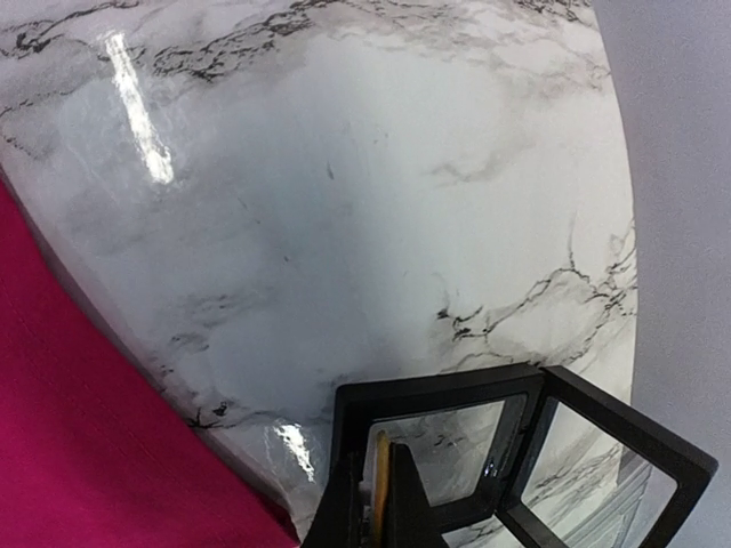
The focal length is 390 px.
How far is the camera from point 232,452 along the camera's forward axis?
98 millimetres

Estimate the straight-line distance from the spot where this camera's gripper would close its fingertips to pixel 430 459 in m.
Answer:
0.039

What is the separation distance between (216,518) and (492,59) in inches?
6.04

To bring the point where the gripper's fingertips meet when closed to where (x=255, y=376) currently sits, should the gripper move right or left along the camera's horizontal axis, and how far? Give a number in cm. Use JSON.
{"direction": "left", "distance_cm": 2.6}

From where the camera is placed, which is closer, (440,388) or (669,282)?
(440,388)

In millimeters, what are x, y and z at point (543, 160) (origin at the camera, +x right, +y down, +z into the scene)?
(55, -33, 105)

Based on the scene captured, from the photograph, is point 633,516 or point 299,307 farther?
point 633,516

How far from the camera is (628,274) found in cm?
13.4

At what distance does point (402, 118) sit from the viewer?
88 mm

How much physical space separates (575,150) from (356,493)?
0.379 feet

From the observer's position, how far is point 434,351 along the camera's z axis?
0.109 m

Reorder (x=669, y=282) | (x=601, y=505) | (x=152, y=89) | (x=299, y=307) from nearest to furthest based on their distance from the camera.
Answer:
(x=152, y=89) → (x=299, y=307) → (x=669, y=282) → (x=601, y=505)

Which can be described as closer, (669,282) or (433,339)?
(433,339)

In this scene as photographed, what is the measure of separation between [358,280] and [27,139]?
8.6 centimetres

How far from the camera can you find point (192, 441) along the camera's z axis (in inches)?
3.49

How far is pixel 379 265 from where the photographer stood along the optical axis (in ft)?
0.317

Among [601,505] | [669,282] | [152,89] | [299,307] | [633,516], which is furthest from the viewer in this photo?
[633,516]

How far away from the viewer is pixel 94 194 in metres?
0.071

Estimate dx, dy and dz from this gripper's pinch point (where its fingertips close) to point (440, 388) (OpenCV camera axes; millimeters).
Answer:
(23, -19, 13)

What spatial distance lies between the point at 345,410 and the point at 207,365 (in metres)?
0.037

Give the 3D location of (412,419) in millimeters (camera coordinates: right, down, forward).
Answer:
(17, 45, 114)

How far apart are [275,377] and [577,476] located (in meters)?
0.176

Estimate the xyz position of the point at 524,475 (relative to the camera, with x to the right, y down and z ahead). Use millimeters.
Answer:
(65, 79, 129)

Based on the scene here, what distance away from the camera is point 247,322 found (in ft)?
0.294

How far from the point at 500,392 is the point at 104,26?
144 millimetres

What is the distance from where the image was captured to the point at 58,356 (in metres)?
0.072

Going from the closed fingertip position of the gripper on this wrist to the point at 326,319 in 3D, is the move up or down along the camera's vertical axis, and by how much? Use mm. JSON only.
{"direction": "up", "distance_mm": 40}
